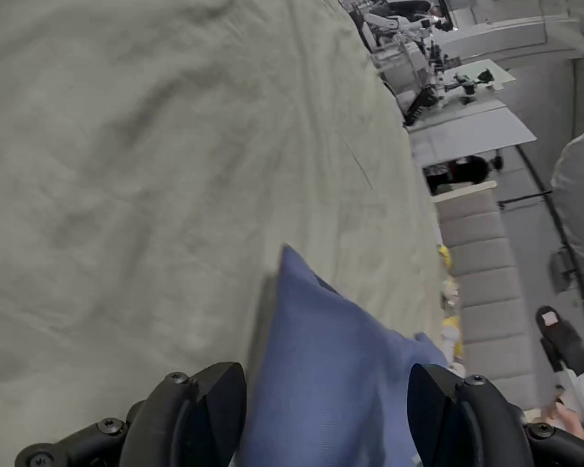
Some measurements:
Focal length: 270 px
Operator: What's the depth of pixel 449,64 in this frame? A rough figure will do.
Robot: It's about 439 cm away.
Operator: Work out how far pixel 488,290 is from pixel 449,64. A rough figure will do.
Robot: My estimate is 584 cm.
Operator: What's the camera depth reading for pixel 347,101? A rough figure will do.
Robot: It's 33 cm away.
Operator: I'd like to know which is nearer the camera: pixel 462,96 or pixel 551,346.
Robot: Pixel 551,346.
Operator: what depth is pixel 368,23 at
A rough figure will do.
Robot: Roughly 294 cm from the viewpoint.
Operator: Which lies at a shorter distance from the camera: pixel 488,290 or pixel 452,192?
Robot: Pixel 488,290 is nearer the lens.
